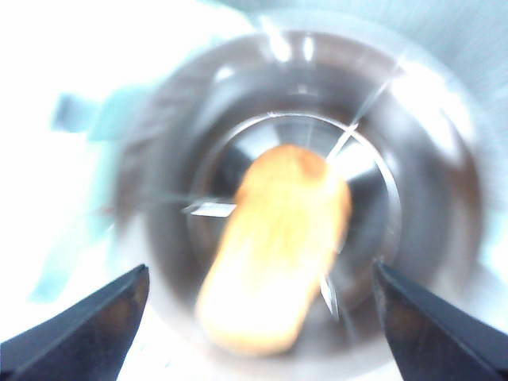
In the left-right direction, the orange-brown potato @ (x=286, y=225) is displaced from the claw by 1.1 cm to the right.
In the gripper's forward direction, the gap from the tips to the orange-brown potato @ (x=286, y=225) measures 4.4 cm.
